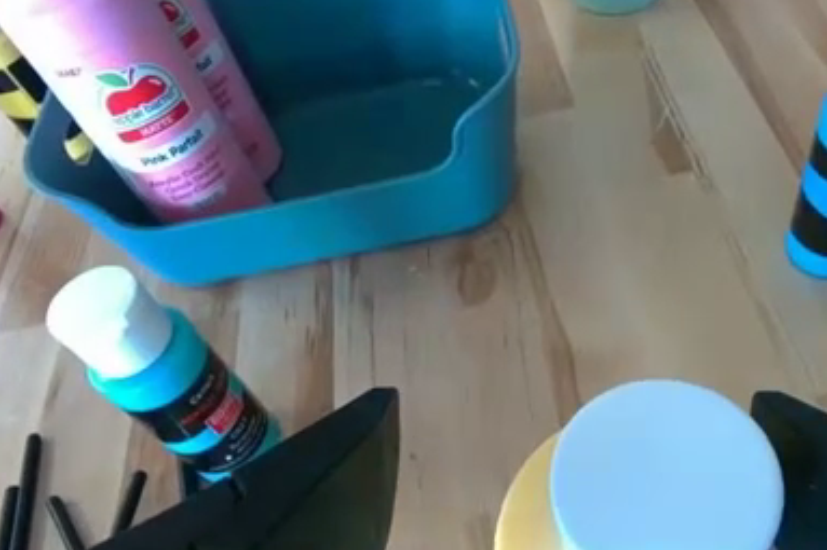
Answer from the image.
1. what sideways move puts the gripper in line with the white cap near (666, 503)? I need it in inches.
Just about 0.3 inches right.
